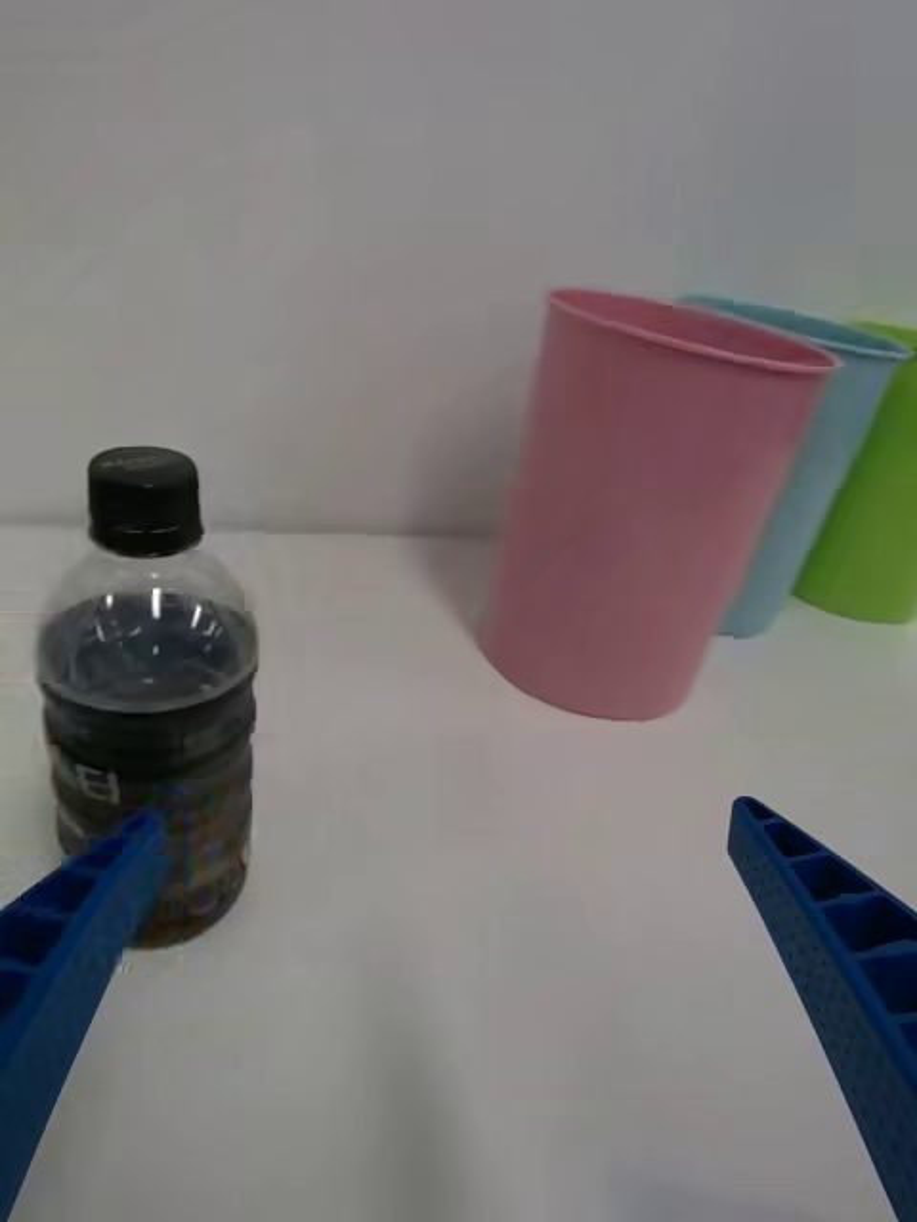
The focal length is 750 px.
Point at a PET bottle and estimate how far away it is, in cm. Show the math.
Position in the image: (149, 699)
Opposite edges: (42, 697), (255, 697)
Size in pixels = 255 - 42 = 213 px
Actual size ≈ 6.4 cm
Depth = focal length × actual size / size in pixels = 750 × 6.4 / 213 = 22.5 cm
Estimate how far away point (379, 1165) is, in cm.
22.8
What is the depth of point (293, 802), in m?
0.36
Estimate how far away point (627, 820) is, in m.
0.38
